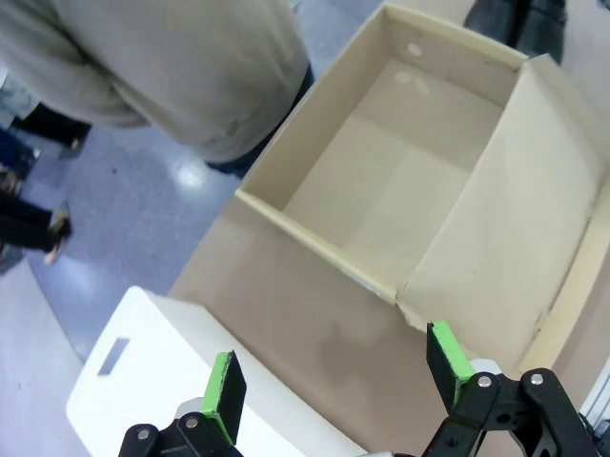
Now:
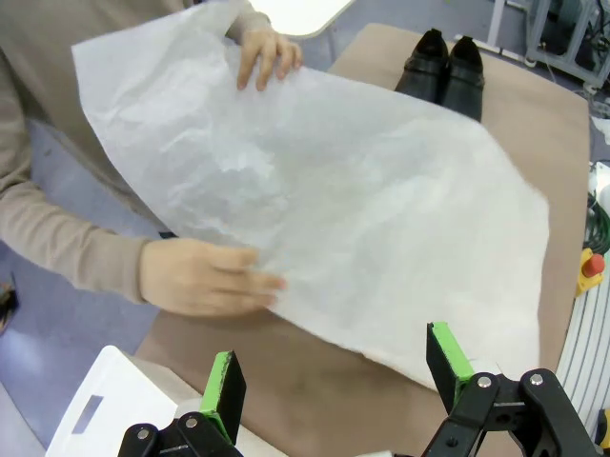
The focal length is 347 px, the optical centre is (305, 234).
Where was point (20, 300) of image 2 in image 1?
[73, 227]
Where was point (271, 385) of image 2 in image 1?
[309, 334]
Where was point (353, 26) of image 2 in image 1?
out of view
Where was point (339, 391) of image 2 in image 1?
[381, 349]
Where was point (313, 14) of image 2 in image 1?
out of view
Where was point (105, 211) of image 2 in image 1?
[160, 137]
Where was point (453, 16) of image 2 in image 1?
out of view
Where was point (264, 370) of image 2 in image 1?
[303, 317]
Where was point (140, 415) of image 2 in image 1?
[170, 356]
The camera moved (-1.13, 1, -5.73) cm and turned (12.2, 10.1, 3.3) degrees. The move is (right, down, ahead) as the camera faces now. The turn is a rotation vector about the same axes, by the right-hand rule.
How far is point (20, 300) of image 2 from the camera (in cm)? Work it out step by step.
Match in image 1: (73, 227)
Lens distortion: too large to triangulate
Depth by eye ≈ 175.7 cm
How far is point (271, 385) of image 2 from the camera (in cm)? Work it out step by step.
Match in image 1: (309, 334)
Lens distortion: too large to triangulate
Depth by eye ≈ 45.9 cm
